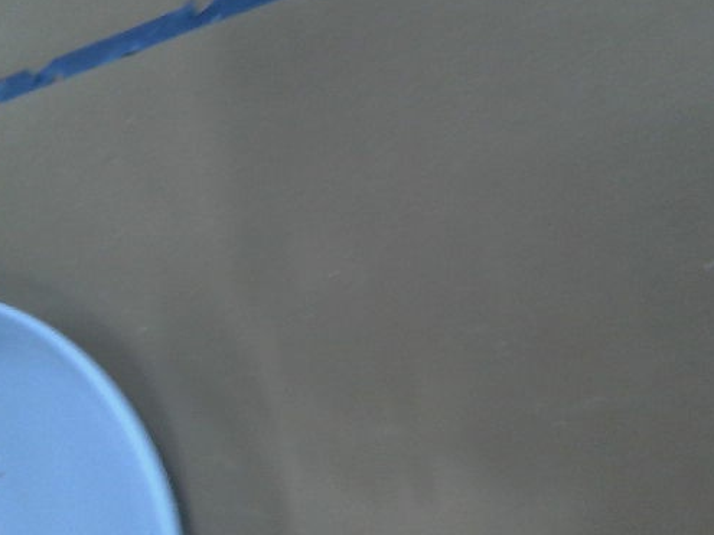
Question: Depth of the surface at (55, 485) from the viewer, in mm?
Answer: around 259mm

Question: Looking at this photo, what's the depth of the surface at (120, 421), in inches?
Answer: around 8.7in

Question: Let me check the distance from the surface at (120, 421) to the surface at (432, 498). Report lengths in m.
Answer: around 0.107m

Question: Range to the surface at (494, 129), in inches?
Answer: around 8.4in

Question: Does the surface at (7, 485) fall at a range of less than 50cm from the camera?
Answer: yes

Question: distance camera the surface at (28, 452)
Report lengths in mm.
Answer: around 264mm

